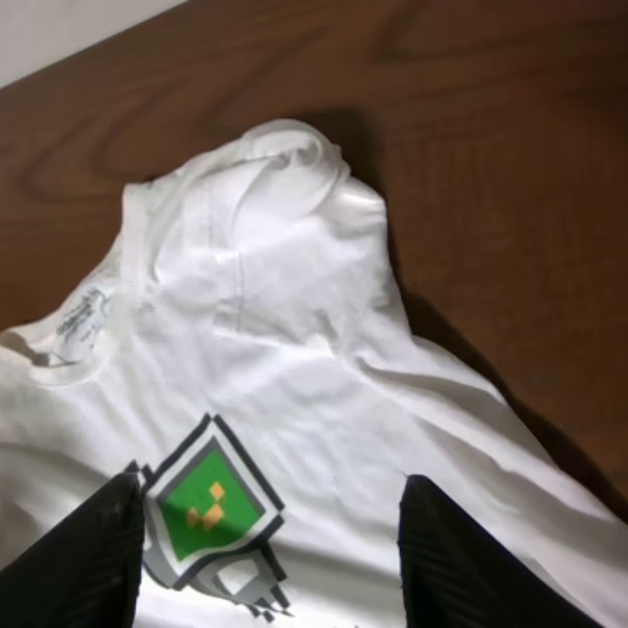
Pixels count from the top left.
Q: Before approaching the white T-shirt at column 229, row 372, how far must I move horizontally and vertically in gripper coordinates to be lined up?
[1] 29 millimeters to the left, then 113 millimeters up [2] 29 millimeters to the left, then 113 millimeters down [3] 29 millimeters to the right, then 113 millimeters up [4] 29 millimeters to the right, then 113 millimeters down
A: [2]
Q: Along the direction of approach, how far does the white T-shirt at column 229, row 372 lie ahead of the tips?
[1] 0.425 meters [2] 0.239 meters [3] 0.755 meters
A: [2]
